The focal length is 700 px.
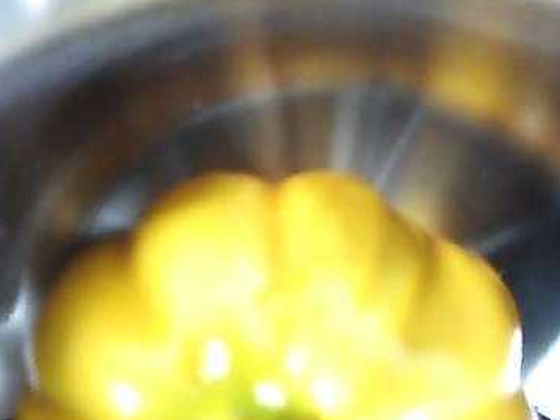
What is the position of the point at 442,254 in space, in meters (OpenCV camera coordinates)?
(0.022, 0.006, 0.096)

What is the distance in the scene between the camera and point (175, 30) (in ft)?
0.463

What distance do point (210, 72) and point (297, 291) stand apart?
0.233 feet

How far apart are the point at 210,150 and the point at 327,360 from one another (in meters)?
0.068

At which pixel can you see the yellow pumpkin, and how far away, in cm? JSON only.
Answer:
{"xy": [280, 361], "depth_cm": 8.4}

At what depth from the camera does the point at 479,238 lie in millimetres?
148

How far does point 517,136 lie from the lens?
0.149m

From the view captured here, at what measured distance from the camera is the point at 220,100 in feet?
0.468

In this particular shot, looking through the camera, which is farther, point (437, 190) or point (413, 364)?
point (437, 190)

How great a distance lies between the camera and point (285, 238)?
0.280 ft

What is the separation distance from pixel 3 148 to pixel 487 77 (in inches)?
3.93

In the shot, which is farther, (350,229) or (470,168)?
(470,168)

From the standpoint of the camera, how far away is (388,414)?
8.4 cm

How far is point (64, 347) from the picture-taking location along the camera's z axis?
8.7 centimetres

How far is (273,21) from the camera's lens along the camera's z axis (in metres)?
0.142

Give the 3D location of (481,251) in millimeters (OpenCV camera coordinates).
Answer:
(42, 9, 148)

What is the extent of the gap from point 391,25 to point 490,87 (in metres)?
0.024
